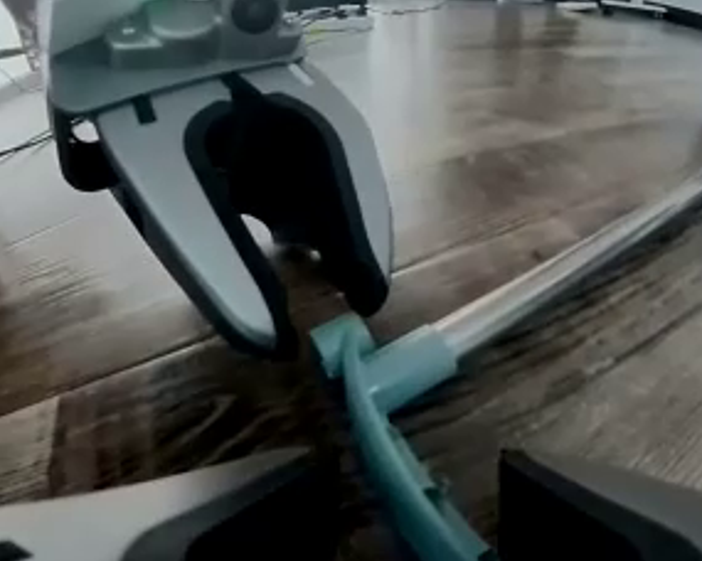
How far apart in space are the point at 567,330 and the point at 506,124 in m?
0.26

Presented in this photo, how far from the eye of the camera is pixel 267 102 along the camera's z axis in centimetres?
14.3

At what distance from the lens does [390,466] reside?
9.1 cm

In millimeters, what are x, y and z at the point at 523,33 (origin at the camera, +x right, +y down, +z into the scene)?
(421, -649, 781)

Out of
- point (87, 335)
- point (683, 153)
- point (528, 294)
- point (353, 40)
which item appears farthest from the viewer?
point (353, 40)

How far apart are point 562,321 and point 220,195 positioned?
14.7 centimetres

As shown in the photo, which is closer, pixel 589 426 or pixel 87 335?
pixel 589 426

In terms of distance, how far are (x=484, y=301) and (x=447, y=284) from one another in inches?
1.70

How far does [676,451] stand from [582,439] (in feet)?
0.12

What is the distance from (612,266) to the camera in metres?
0.17

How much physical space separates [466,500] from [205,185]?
0.13 metres

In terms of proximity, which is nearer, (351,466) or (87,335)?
(351,466)

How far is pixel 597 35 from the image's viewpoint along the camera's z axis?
784mm

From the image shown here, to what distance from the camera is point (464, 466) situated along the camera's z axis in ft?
0.37

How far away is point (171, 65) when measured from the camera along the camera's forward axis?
12.2cm

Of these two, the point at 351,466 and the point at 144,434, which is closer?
the point at 351,466

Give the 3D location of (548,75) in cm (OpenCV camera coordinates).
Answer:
(28.8, -31.8, 46.7)

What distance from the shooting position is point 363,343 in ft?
0.42

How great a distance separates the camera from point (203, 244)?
114 mm

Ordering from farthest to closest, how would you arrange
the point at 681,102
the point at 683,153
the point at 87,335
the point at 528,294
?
the point at 681,102 → the point at 683,153 → the point at 87,335 → the point at 528,294

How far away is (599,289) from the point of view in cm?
15.6

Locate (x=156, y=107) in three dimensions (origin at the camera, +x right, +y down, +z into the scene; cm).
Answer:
(-7.0, -6.0, 12.1)

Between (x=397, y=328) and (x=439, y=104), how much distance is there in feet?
1.06
